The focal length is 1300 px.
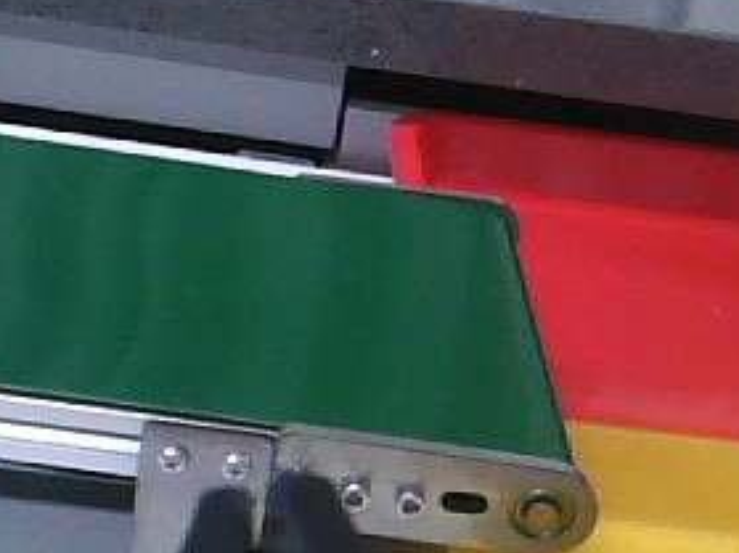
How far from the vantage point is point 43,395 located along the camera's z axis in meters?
0.319

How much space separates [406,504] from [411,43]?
0.317 meters

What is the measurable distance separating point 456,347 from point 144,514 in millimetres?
100

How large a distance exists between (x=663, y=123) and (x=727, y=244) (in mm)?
65

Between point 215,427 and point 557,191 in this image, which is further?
point 557,191

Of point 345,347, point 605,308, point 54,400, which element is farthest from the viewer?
point 605,308

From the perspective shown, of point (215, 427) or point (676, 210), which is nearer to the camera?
point (215, 427)

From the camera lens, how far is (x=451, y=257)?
0.422m

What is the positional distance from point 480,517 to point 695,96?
1.115 ft

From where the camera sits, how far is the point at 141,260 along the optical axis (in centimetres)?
38.6

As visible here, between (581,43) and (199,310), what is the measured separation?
0.298 m

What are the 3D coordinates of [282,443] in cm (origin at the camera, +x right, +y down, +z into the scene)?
(-2.2, 4.1, 32.4)

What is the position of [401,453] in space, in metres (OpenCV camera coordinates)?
(0.008, 0.043, 0.324)

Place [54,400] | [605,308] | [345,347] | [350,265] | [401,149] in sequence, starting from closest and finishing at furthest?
1. [54,400]
2. [345,347]
3. [350,265]
4. [605,308]
5. [401,149]

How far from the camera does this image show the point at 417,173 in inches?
22.41

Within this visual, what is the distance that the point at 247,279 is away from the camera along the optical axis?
1.272ft

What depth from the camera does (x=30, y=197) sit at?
1.346ft

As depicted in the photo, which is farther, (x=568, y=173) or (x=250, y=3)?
(x=568, y=173)

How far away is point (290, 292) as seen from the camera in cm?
38.4

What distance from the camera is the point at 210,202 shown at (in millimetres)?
428

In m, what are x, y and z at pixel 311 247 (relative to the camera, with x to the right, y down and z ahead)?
(-0.018, -0.009, 0.412)

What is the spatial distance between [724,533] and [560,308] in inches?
5.60

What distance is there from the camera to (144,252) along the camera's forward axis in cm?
39.2
